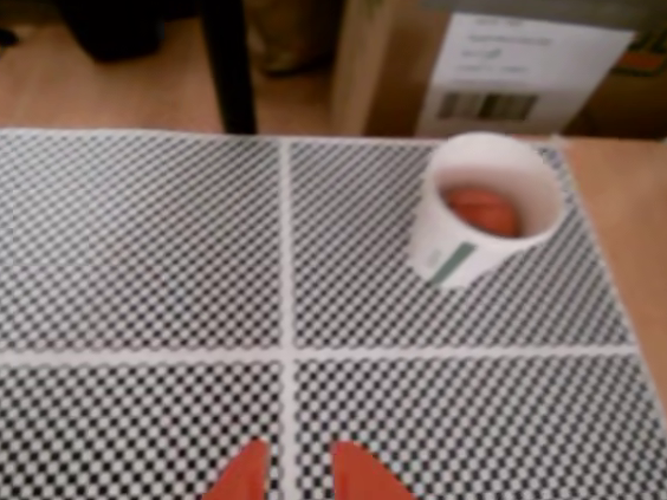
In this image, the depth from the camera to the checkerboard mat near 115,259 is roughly 311 mm.
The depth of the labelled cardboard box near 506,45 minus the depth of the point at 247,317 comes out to 182 mm.
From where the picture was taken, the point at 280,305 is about 316 mm away.
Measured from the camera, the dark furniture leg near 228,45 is 318 mm away.
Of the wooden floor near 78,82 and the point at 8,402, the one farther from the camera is the wooden floor near 78,82.
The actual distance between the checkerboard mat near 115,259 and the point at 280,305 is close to 133 mm.
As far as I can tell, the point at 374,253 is 349 mm from the camera.
